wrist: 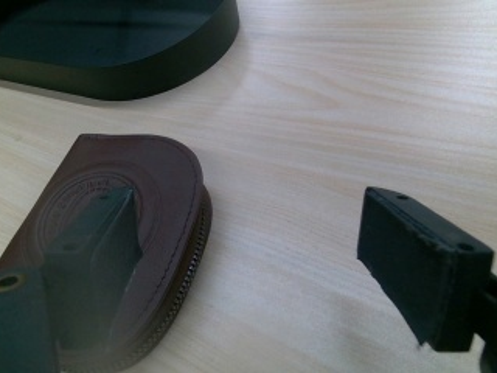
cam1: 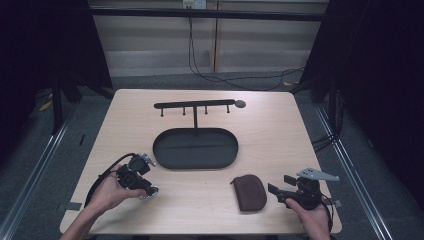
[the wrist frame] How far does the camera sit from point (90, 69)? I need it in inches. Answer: 8.4
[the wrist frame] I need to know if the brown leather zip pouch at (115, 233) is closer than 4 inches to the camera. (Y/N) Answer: Y
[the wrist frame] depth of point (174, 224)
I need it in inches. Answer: 5.6
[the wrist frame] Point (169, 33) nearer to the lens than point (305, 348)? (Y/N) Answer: N
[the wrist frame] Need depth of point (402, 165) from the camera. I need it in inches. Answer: 6.7
